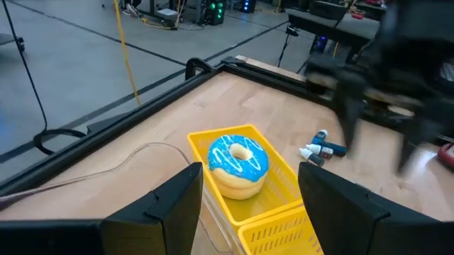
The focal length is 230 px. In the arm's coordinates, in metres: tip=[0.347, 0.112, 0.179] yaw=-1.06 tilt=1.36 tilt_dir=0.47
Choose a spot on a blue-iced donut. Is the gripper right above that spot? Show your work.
Blue-iced donut: pixel (238, 166)
Where the gripper would land: below the image
Offset right in the image ≈ 0.022 m
Offset up in the image ≈ 0.133 m
Image right, in the arm's axes = (cos(yaw), sin(yaw)) = (cos(-1.06), sin(-1.06)) = (0.489, -0.872)
Image up, in the arm's axes = (-sin(yaw), cos(yaw)) = (0.872, 0.489)
Move = offset right × image right + offset up × image up = 0.022 × (0.489, -0.872) + 0.133 × (0.872, 0.489) = (0.127, 0.046) m
Target = tip + move = (0.347, 0.112) + (0.127, 0.046) = (0.474, 0.158) m
Distance to move = √(0.127² + 0.046²) = 0.135 m
Lined up (within 0.02 m)? 0.135 ≥ 0.02, so no
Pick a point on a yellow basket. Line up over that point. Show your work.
Yellow basket: pixel (278, 197)
Where the gripper would land: below the image
Offset right in the image ≈ 0.087 m
Offset up in the image ≈ 0.135 m
Image right, in the arm's axes = (cos(yaw), sin(yaw)) = (cos(-1.06), sin(-1.06)) = (0.489, -0.872)
Image up, in the arm's axes = (-sin(yaw), cos(yaw)) = (0.872, 0.489)
Move = offset right × image right + offset up × image up = 0.087 × (0.489, -0.872) + 0.135 × (0.872, 0.489) = (0.160, -0.010) m
Target = tip + move = (0.347, 0.112) + (0.160, -0.010) = (0.507, 0.102) m
Distance to move = √(0.160² + (-0.010)²) = 0.160 m
Lined up before the move (within 0.02 m)? 0.160 ≥ 0.02, so no
